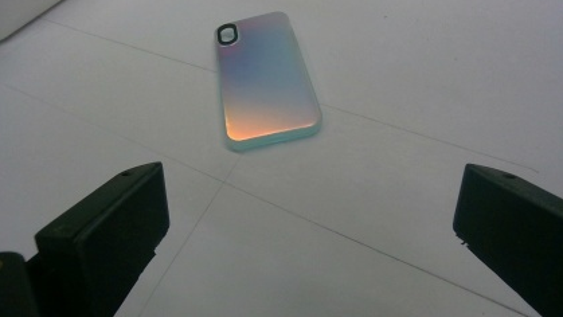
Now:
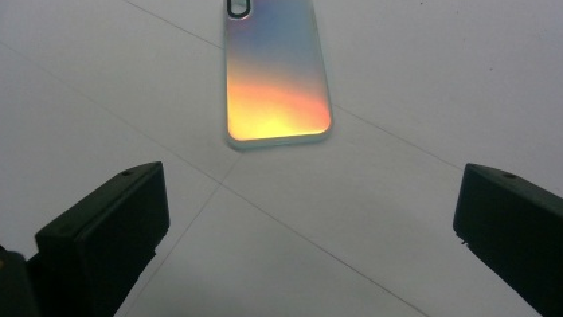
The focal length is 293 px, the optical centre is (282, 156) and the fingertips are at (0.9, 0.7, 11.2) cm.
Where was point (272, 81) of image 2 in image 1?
[262, 90]
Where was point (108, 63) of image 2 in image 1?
[113, 95]
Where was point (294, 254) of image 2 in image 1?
[301, 236]
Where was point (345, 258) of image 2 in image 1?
[351, 234]
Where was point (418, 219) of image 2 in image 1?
[414, 190]
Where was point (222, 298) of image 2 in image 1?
[236, 286]
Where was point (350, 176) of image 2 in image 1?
[343, 161]
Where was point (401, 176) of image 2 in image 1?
[391, 155]
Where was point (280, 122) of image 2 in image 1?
[273, 122]
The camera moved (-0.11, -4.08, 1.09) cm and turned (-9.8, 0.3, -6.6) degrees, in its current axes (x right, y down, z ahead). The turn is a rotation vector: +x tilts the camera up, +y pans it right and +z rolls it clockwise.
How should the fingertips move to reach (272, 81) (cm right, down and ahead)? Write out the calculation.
Same point in image 1: (262, 90)
Lens distortion: small
Corrected for the turn = (262, 90) rotated by (9.8, -0.3, 6.6) degrees = (270, 33)
Shift in y = 33 − 81 = -48 px
Pixels from centre = 33 − 156 = -123 px
Depth = (focal length × move down − pixels from centre × move ahead) / shift = (293 × (-4.08) − (-123) × 1.09) / (-48) = (-1195.44 − (-134.07)) / (-48) = -1061.37 / (-48) = 22.1 cm
Right of the camera = (x − centre x) × depth / focal length = (272 − 282) × 22.1 / 293 = -0.8 cm
Down from the camera = (y − centre y) × depth / focal length = (81 − 156) × 22.1 / 293 = -5.7 cm
Offset = (right, down, depth) − fingertips = (-0.8, -5.7, 22.1) − (0.9, 0.7, 11.2) = (-1.7, -6.4, 10.9) cm
Would closing now pinch that exact spot? no
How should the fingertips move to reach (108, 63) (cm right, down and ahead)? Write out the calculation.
Same point in image 1: (113, 95)
Lens distortion: small
Corrected for the turn = (113, 95) rotated by (9.8, -0.3, 6.6) degrees = (113, 19)
Shift in y = 19 − 63 = -44 px
Pixels from centre = 19 − 156 = -137 px
Depth = (focal length × move down − pixels from centre × move ahead) / shift = (293 × (-4.08) − (-137) × 1.09) / (-44) = (-1195.44 − (-149.33)) / (-44) = -1046.11 / (-44) = 23.8 cm
Right of the camera ≈ -14.3 cm
Down from the camera ≈ -7.7 cm
Offset = (right, down, depth) − fingertips = (-14.3, -7.7, 23.8) − (0.9, 0.7, 11.2) = (-15.2, -8.4, 12.6) cm
Would closing now pinch that exact spot? no
